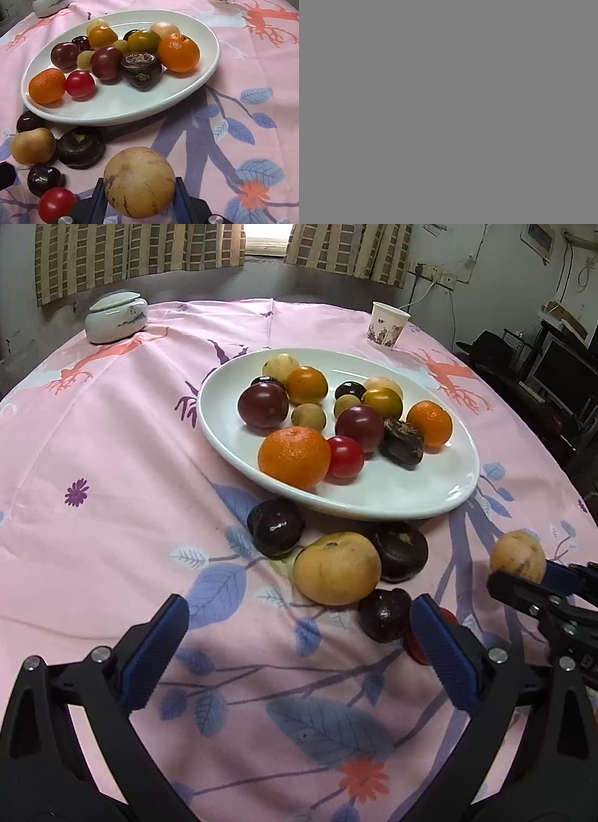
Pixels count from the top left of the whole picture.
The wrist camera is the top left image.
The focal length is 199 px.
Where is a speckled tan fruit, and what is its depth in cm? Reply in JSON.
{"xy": [139, 182], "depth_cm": 9.8}
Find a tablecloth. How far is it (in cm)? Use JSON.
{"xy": [289, 102], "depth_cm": 16.8}
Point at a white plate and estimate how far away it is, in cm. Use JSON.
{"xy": [185, 90], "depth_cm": 16.0}
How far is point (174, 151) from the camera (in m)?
0.17
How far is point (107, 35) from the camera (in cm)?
25.0
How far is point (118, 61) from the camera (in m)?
0.21
